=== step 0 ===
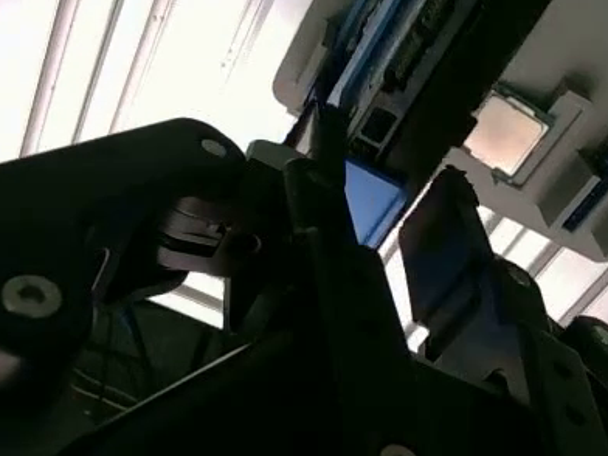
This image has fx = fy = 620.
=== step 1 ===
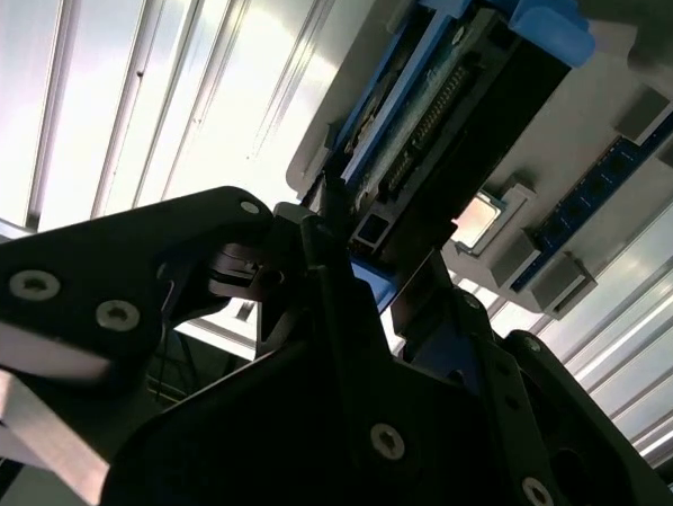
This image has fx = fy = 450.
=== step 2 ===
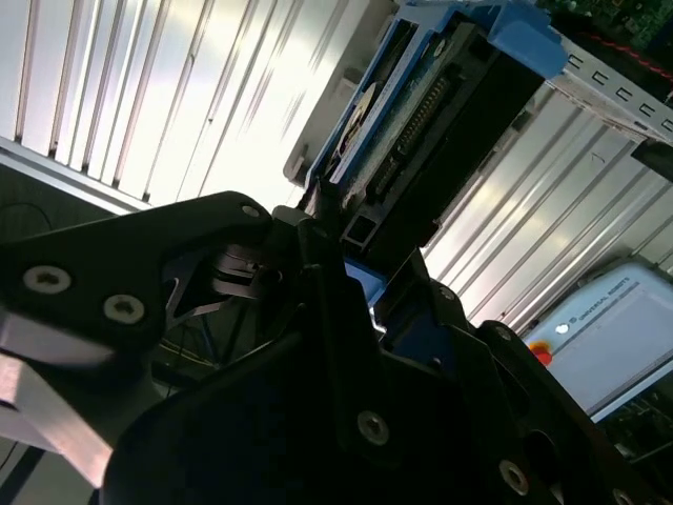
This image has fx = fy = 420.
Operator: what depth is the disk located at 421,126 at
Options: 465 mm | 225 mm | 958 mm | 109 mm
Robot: 109 mm
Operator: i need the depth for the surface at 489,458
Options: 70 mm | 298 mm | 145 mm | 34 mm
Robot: 70 mm
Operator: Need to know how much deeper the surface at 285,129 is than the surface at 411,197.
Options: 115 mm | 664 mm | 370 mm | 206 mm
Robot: 370 mm
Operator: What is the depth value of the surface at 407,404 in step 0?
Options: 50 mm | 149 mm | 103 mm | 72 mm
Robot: 72 mm
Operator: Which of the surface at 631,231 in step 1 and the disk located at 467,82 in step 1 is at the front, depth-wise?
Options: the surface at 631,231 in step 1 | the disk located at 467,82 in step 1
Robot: the disk located at 467,82 in step 1
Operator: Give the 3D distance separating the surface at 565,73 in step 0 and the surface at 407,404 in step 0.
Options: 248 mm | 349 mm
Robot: 248 mm
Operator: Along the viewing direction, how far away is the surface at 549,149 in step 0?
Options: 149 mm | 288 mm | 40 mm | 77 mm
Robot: 288 mm
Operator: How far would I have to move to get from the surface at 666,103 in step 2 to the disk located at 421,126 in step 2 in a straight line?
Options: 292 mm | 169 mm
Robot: 292 mm
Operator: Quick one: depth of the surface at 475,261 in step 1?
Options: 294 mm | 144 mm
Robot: 294 mm
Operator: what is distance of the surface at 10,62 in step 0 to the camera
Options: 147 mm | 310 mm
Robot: 310 mm
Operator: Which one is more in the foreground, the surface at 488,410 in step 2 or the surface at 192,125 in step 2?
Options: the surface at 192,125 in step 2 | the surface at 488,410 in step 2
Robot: the surface at 488,410 in step 2
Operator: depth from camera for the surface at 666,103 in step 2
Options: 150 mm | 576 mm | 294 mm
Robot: 294 mm
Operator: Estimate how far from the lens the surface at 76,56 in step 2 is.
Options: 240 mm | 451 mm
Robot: 451 mm
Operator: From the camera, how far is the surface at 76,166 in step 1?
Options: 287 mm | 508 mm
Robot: 287 mm
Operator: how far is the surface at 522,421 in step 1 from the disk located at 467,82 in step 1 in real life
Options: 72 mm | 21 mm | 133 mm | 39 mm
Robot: 72 mm
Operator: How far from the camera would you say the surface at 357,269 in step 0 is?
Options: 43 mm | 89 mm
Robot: 89 mm
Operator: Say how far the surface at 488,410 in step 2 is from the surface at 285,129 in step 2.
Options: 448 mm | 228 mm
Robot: 448 mm
